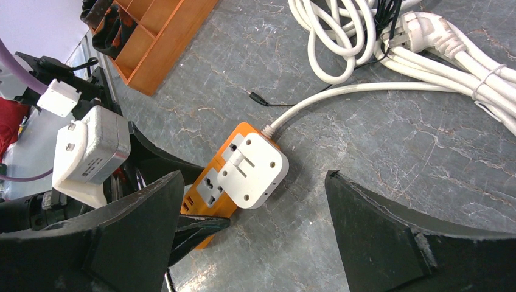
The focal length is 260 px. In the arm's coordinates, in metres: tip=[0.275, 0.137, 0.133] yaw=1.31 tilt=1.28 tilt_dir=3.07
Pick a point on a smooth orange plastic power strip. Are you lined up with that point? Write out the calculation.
Smooth orange plastic power strip: at (194, 207)
Going straight down, the gripper lands at: (323, 201)
Error right in the image ≈ -0.139 m
Error up in the image ≈ 0.000 m
Image right, in the arm's axes = (cos(yaw), sin(yaw)) = (cos(1.31), sin(1.31)) = (0.258, 0.966)
Image up, in the arm's axes = (-sin(yaw), cos(yaw)) = (-0.966, 0.258)
Move = error right × image right + error up × image up = -0.139 × (0.258, 0.966) + 0.000 × (-0.966, 0.258) = (-0.036, -0.134) m
Goal = tip + move = (0.275, 0.137) + (-0.036, -0.134) = (0.239, 0.003) m
Length of the move = √((-0.036)² + (-0.134)²) = 0.139 m
Lined up (within 0.02 m)? 0.139 ≥ 0.02, so no
